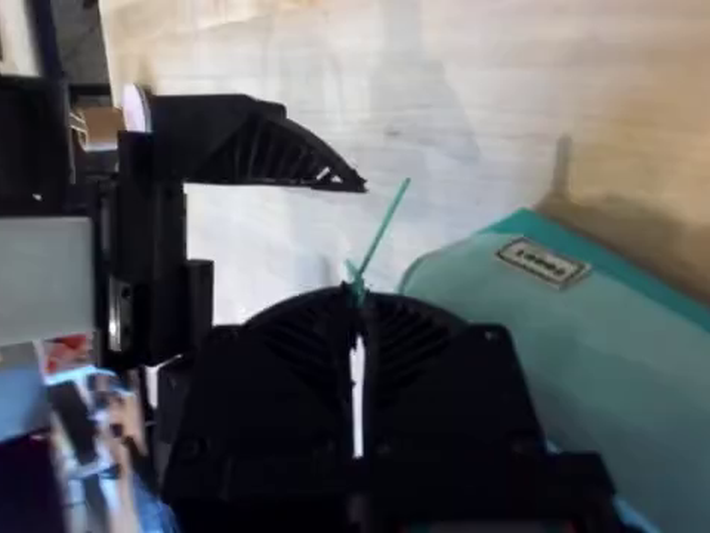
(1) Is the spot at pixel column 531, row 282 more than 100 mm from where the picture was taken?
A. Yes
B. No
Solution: A. Yes
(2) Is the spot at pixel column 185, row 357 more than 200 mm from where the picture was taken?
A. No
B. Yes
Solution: B. Yes
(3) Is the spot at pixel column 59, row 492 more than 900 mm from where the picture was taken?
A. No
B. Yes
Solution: B. Yes
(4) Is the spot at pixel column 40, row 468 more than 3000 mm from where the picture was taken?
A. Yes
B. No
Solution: B. No
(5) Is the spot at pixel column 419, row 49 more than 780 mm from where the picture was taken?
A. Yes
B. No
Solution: B. No
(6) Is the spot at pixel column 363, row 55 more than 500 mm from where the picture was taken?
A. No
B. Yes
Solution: A. No
